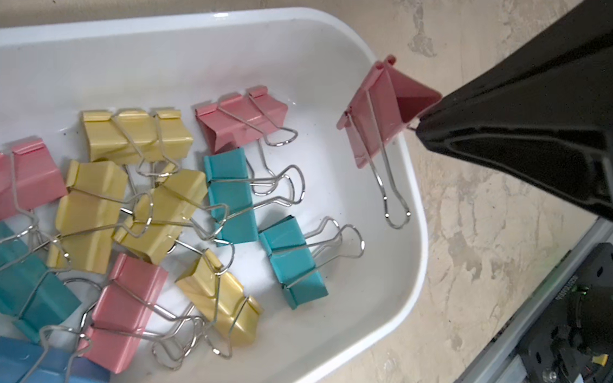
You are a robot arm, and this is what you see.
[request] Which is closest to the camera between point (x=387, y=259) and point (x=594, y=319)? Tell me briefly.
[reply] Looks like point (x=387, y=259).
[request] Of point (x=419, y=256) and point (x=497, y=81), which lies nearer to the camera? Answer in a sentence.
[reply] It's point (x=497, y=81).
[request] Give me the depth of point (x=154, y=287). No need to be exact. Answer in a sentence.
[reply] It's about 0.17 m away.
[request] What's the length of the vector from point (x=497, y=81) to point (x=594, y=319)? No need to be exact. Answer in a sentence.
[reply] They're about 0.35 m apart.
